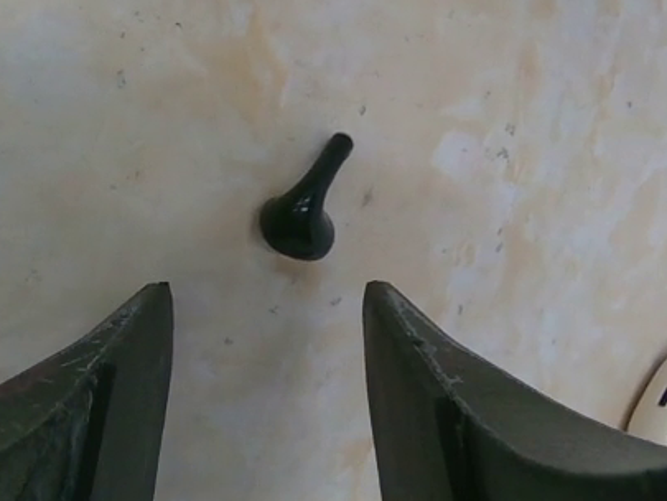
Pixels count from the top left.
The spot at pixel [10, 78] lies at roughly 12.1 cm from the camera.
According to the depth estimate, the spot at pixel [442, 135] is 18.9 cm from the camera.
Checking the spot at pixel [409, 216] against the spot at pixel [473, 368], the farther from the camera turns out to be the spot at pixel [409, 216].
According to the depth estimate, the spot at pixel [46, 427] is 7.6 cm from the camera.
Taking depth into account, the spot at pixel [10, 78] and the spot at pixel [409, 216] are 10.5 cm apart.
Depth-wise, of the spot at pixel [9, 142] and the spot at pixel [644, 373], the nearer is the spot at pixel [9, 142].
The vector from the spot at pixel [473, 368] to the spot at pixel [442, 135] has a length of 10.0 cm.
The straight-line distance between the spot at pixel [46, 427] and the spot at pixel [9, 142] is 6.8 cm.
